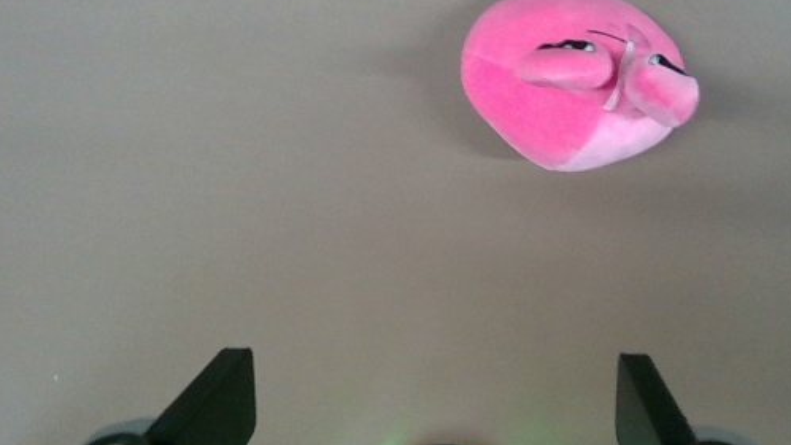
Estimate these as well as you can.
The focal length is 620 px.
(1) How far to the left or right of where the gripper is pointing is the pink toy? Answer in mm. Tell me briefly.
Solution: About 75 millimetres right.
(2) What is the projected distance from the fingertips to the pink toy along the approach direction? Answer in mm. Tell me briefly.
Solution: Looks like 235 millimetres.
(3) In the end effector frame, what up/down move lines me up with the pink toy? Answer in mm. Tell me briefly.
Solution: Roughly 92 millimetres up.
